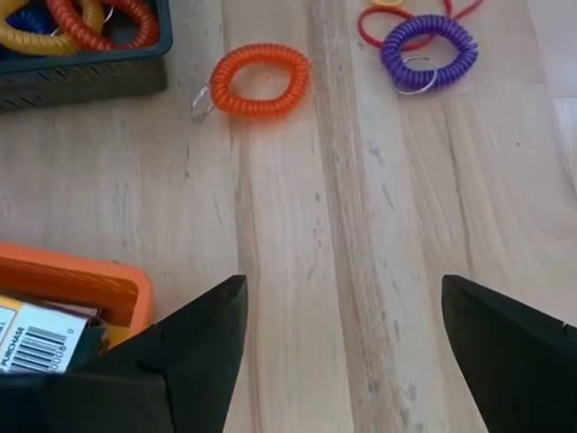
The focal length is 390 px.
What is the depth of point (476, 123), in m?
0.219
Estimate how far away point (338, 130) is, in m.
0.211
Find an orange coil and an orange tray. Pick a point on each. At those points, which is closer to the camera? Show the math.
Orange coil: at (275, 54), depth ≈ 20.7 cm
Orange tray: at (35, 274), depth ≈ 14.1 cm
Compare the depths: 14.1 < 20.7
Answer: orange tray
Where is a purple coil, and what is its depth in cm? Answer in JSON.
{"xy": [426, 24], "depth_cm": 21.9}
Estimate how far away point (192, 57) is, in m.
0.214
